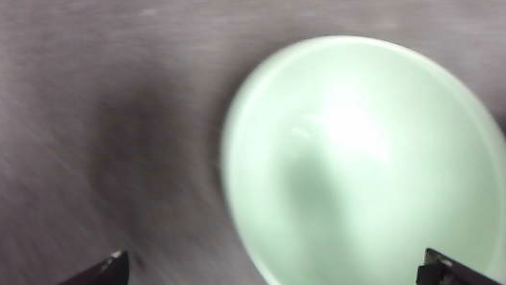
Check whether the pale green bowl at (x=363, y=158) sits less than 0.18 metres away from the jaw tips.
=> yes
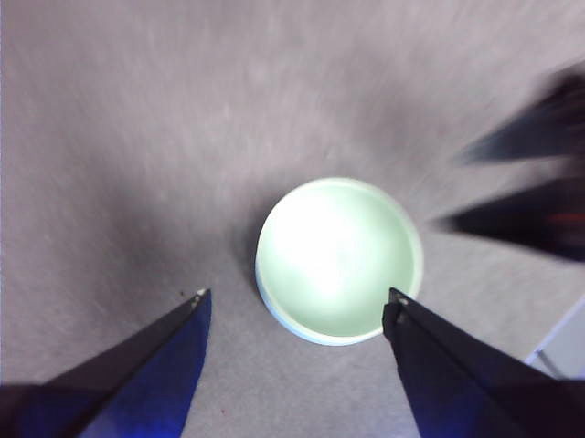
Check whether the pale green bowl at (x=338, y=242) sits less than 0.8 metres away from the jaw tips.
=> yes
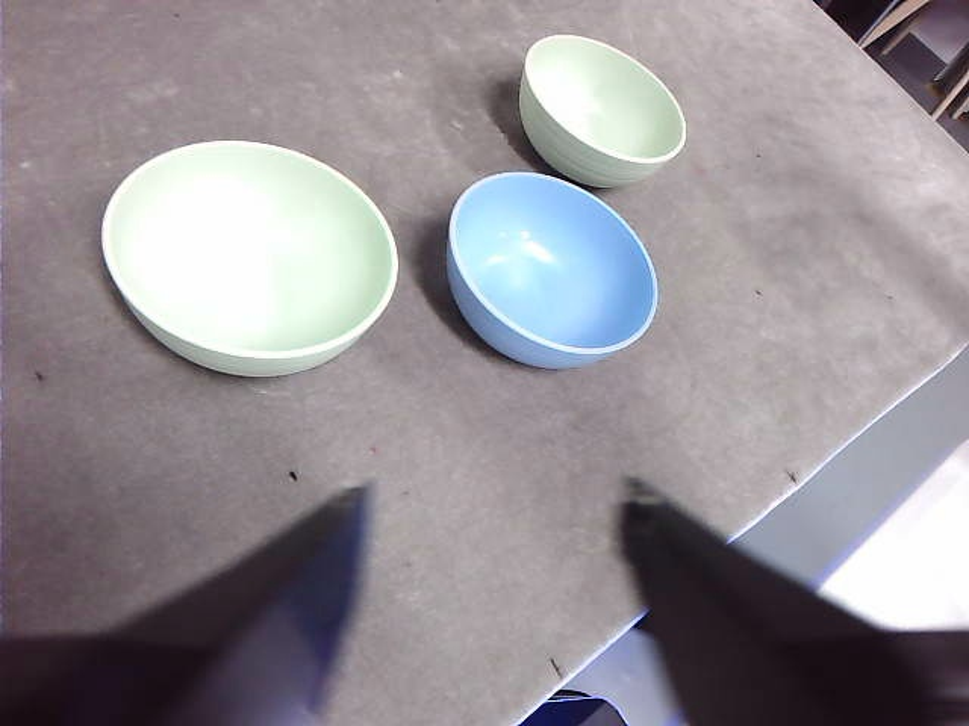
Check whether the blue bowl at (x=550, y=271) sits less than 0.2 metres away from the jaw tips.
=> no
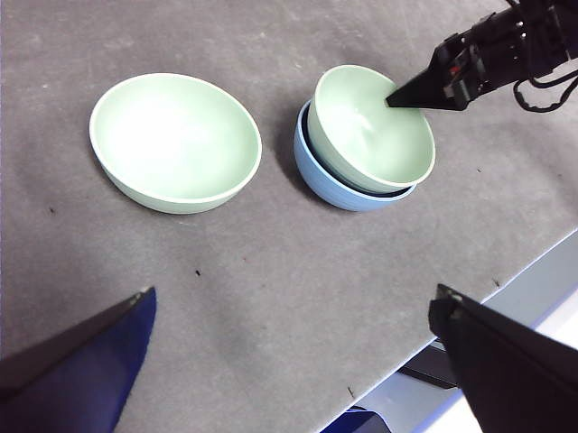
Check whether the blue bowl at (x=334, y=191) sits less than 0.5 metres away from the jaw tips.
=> yes
